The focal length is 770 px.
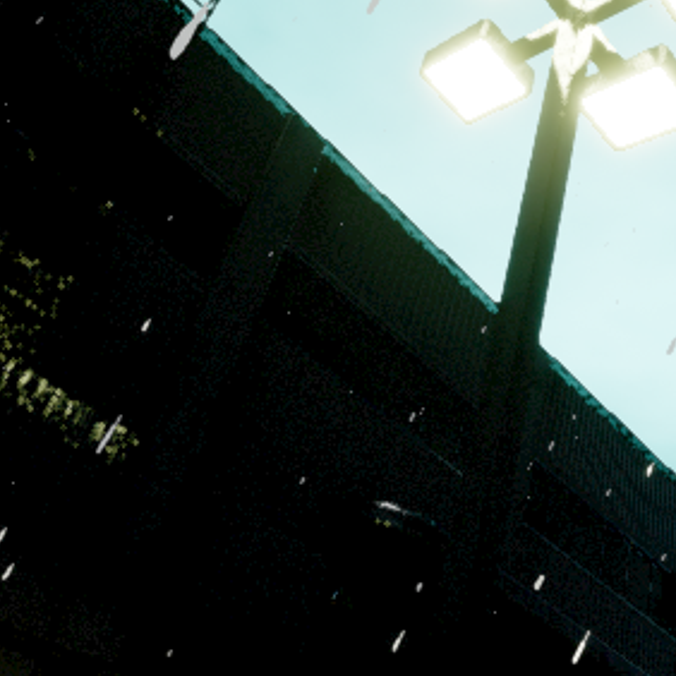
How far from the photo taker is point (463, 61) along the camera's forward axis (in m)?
6.28

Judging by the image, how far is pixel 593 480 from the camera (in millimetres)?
19898

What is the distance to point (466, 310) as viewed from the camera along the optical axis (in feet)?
57.6

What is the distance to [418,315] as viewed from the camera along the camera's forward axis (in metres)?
16.3

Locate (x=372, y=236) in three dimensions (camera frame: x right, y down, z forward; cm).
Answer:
(64, -216, 1579)

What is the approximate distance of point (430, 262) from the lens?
17.0 m

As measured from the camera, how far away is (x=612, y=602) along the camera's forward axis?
19.4 meters

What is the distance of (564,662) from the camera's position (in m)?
16.0

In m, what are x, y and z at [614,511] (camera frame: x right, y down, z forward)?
(6.70, 4.18, 20.33)

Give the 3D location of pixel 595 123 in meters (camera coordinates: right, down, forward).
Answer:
(2.06, -1.79, 6.49)

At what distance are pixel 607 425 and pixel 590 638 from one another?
6149mm

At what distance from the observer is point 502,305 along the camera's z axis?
14.9 ft

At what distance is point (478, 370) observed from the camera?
17.4 m
